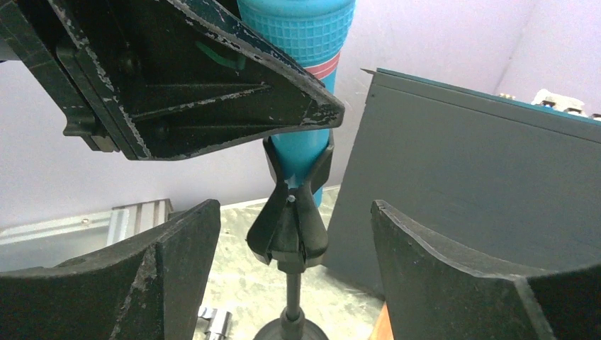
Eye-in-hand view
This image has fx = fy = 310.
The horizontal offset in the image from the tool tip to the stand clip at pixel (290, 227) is 2 millimeters left.
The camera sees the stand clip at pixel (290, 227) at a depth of 155 millimeters.
